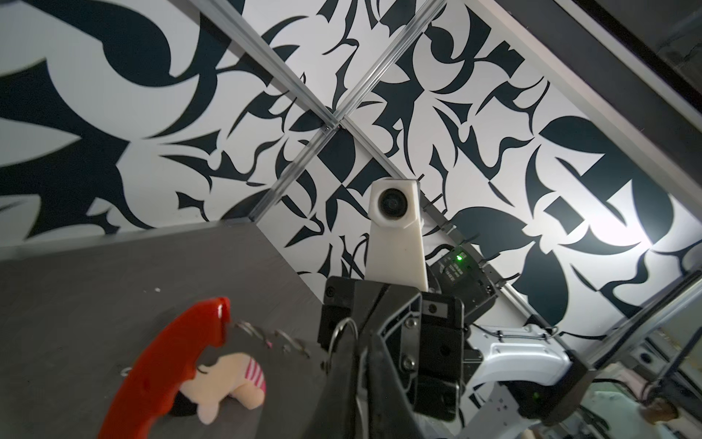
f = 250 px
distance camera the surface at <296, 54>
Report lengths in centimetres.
49.7
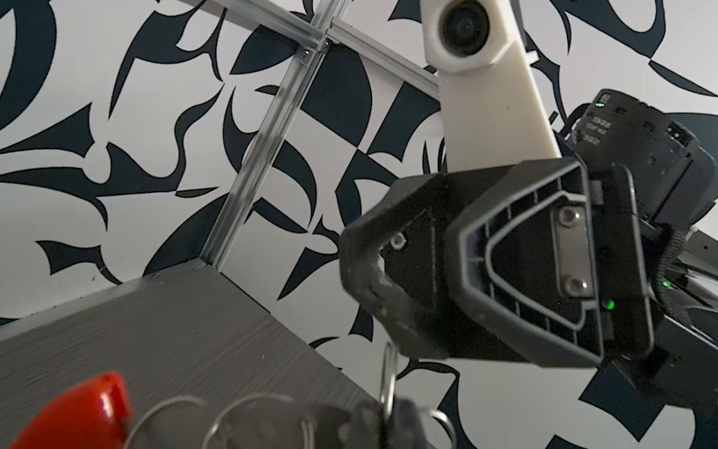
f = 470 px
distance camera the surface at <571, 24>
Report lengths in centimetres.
66.2
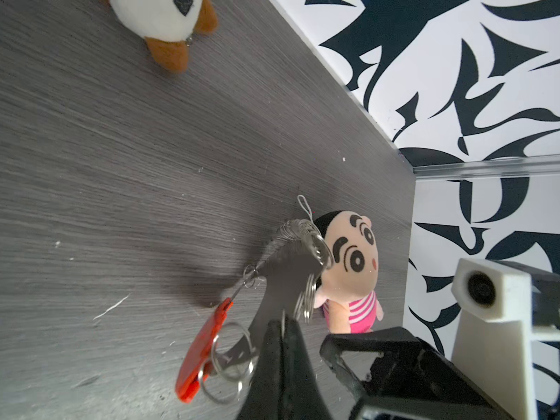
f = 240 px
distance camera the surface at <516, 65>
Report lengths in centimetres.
34.6
